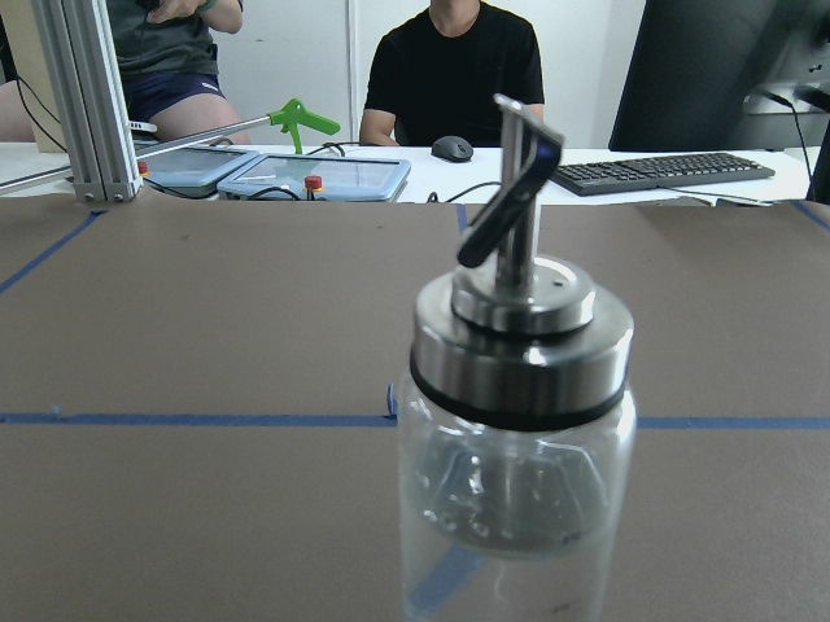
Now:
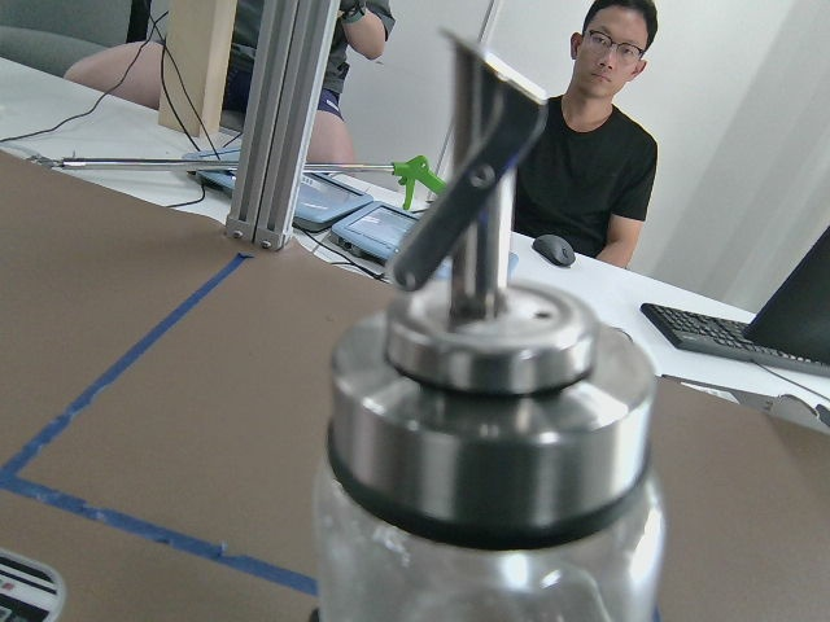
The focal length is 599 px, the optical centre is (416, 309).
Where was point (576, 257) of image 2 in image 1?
[475, 150]
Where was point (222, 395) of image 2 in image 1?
[68, 314]
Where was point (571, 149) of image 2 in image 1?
[451, 55]
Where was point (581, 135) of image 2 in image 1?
[457, 39]
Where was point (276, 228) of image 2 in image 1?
[122, 179]
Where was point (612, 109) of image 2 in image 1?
[480, 4]
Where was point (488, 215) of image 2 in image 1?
moved
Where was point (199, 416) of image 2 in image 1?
[43, 333]
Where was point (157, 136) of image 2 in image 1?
[40, 162]
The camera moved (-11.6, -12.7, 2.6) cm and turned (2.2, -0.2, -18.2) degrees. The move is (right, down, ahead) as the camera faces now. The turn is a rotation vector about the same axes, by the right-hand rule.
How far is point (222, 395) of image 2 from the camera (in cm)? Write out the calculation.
Match in image 1: (68, 314)
Lens distortion: small
Corrected for the turn = (68, 314) rotated by (-2.2, 0.2, 18.2) degrees = (84, 228)
Disparity in y = 228 − 395 = -167 px
Pixels from centre = 228 − 309 = -81 px
Depth = (focal length × move down − pixels from centre × move ahead) / disparity = (599 × (-12.7) − (-81) × 2.6) / (-167) = (-7607.3 − (-210.6)) / (-167) = -7396.7 / (-167) = 44.3 cm
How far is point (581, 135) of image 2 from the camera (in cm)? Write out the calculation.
Match in image 1: (457, 39)
Lens distortion: small
Corrected for the turn = (457, 39) rotated by (-2.2, 0.2, 18.2) degrees = (536, 92)
Disparity in x = 536 − 581 = -45 px
Pixels from centre = 536 − 416 = 120 px
Depth = (focal length × move right − pixels from centre × move ahead) / disparity = (599 × (-11.6) − 120 × 2.6) / (-45) = (-6948.4 − 312) / (-45) = -7260.4 / (-45) = 161.3 cm
